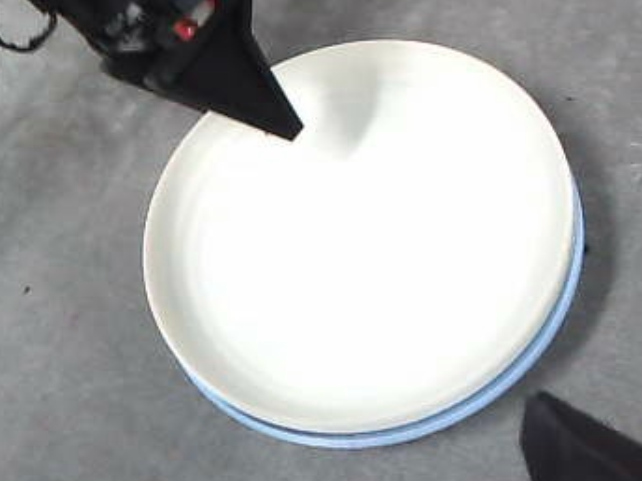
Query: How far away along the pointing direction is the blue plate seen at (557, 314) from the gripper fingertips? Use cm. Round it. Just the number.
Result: 21
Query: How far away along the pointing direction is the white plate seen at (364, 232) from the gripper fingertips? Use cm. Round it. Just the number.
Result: 28
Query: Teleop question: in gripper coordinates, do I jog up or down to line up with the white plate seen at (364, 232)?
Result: down
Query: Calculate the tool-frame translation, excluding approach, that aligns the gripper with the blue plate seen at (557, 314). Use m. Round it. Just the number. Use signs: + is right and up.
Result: (+0.14, -0.09)
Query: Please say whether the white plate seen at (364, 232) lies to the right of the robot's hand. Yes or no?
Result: yes
